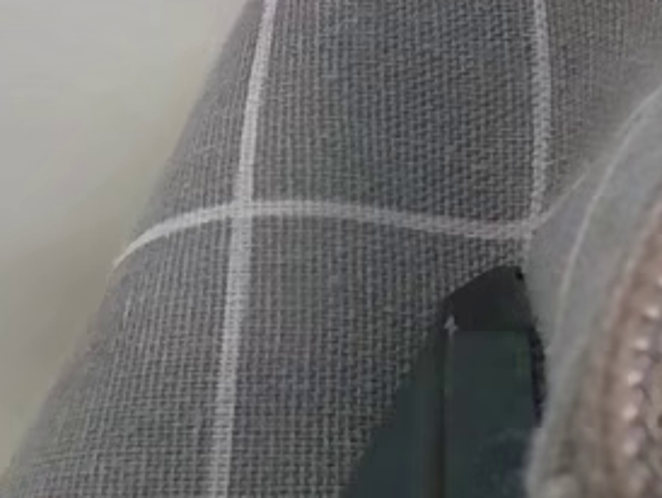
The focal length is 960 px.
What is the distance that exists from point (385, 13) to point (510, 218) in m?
0.031

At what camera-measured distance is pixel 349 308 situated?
105mm

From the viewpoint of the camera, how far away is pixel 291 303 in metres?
0.105

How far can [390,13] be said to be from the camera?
0.117 metres

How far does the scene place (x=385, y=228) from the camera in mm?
109

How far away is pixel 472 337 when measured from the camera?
0.252 ft

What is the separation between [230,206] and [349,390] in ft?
0.088

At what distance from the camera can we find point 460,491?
0.064 meters

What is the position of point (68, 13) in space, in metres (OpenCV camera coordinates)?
(-0.055, -0.051, 0.213)

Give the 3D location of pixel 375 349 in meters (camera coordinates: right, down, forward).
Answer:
(0.005, 0.011, 0.101)

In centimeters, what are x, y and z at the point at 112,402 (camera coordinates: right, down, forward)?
(-2.2, 1.6, 10.4)

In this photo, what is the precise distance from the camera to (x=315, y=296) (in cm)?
10.5

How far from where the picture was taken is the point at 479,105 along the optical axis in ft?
0.372

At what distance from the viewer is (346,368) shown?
3.95 inches
